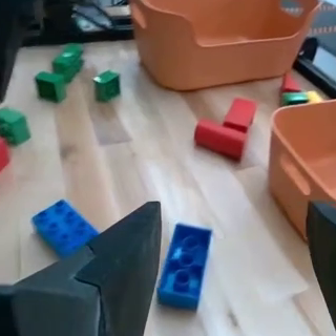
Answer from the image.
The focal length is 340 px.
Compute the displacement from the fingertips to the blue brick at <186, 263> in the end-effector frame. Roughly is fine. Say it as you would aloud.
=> Left: twenty-one millimetres, down: one hundred seventeen millimetres and forward: one hundred thirty millimetres.
